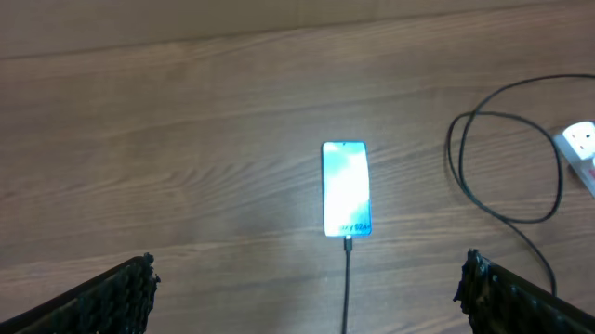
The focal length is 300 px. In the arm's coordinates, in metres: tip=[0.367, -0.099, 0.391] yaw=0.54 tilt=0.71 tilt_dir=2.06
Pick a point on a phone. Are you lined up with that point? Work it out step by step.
Phone: at (346, 179)
Going straight down, the gripper lands at: (284, 251)
Error right in the picture ≈ 0.100 m
Error up in the picture ≈ 0.116 m
Picture right, in the arm's axes = (cos(yaw), sin(yaw)) = (cos(0.54), sin(0.54)) = (0.858, 0.514)
Picture up, in the arm's axes = (-sin(yaw), cos(yaw)) = (-0.514, 0.858)
Move = error right × picture right + error up × picture up = 0.100 × (0.858, 0.514) + 0.116 × (-0.514, 0.858) = (0.026, 0.151) m
New position = tip + move = (0.367, -0.099) + (0.026, 0.151) = (0.393, 0.052) m
Distance to move = √(0.026² + 0.151²) = 0.153 m
Lined up (within 0.02 m)? 0.153 ≥ 0.02, so no
